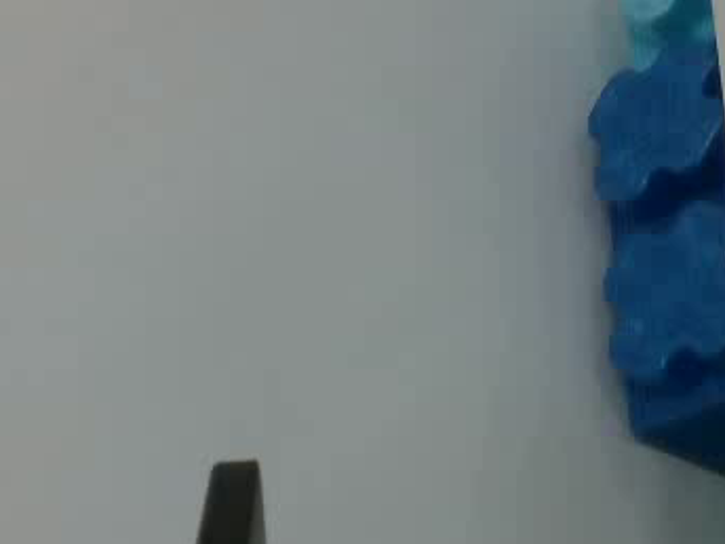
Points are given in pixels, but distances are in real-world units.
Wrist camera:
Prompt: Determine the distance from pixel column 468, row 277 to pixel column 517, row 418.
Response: Around 100 millimeters.

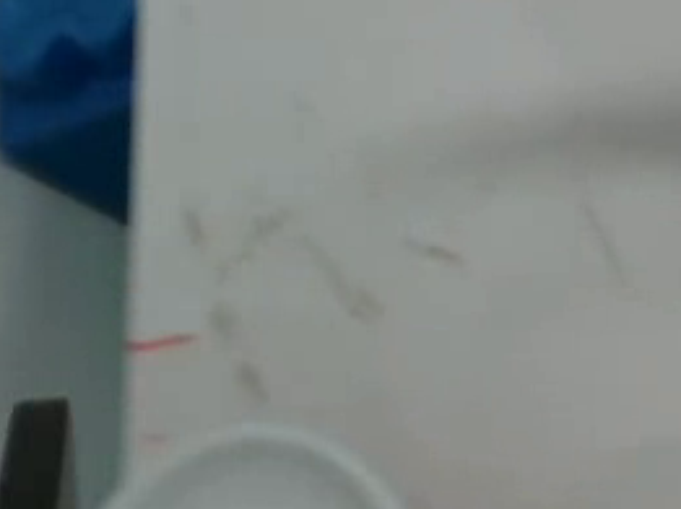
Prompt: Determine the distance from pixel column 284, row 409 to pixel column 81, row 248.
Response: Around 311 millimeters.

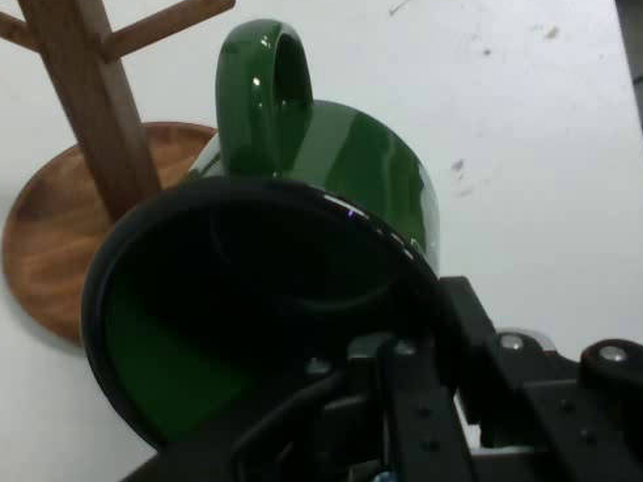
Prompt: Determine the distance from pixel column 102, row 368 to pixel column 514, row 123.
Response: Around 349 millimeters.

